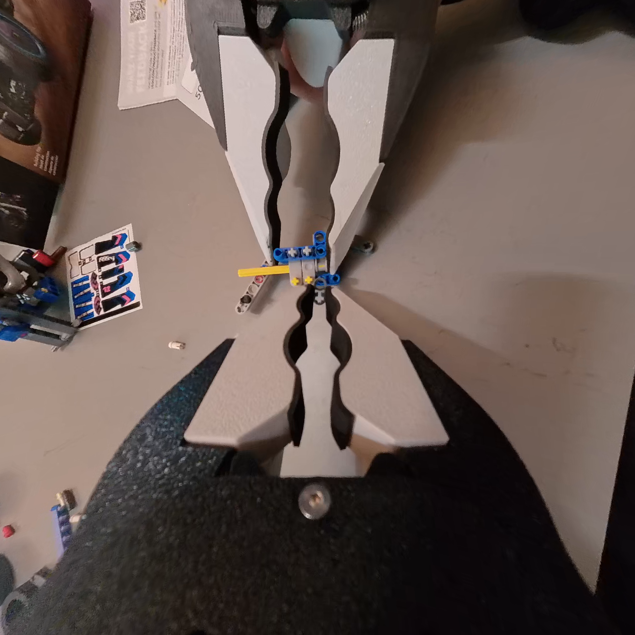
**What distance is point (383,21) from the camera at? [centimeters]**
9.8 cm

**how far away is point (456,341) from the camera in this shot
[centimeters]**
15.7 cm

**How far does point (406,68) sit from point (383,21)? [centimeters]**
1.7 cm

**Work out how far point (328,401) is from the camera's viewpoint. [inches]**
6.9 in

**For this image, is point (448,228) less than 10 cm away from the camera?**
no

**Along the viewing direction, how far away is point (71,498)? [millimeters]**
227 mm

